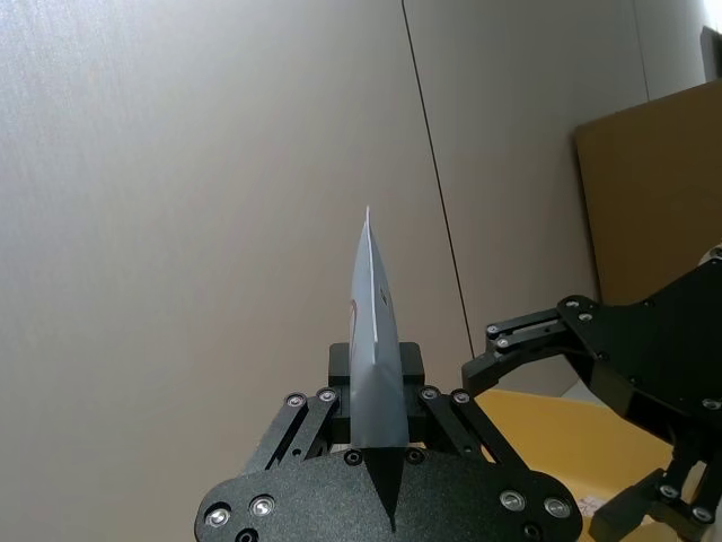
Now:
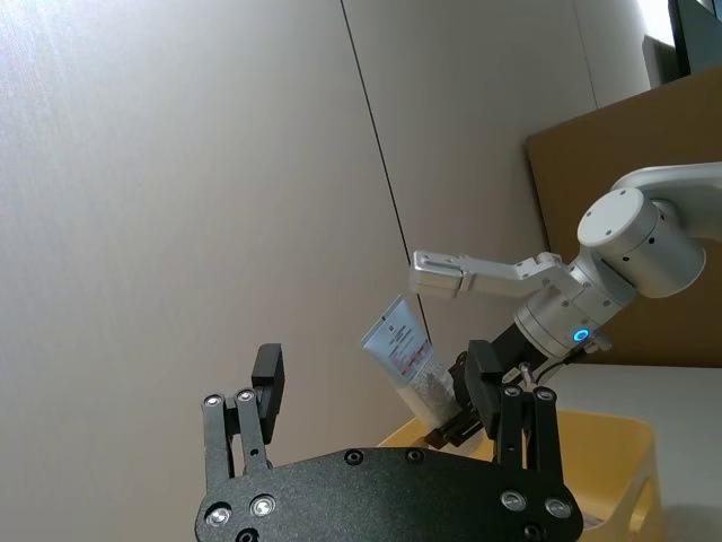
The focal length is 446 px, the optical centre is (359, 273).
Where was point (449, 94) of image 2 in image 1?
[500, 78]
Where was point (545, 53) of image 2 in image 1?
[599, 41]
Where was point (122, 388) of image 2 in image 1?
[172, 353]
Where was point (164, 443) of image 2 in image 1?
[209, 409]
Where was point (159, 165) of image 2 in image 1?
[215, 134]
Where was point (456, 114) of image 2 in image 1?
[505, 100]
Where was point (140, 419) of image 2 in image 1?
[188, 384]
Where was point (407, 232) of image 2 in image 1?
[452, 217]
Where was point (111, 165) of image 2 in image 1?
[169, 131]
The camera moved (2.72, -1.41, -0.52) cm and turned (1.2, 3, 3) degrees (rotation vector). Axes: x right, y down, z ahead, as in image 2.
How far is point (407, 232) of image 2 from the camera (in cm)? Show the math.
In image 1: (452, 217)
Lens distortion: small
Corrected for the turn = (452, 217) rotated by (-1.2, -3, -3) degrees = (425, 223)
Disparity in x = 425 − 407 = 18 px
Pixels from centre = 425 − 359 = 66 px
Depth = (focal length × move right − pixels from centre × move ahead) / disparity = (446 × 2.72 − 66 × (-0.52)) / 18 = (1213.12 − (-34.32)) / 18 = 1247.44 / 18 = 69.3 cm
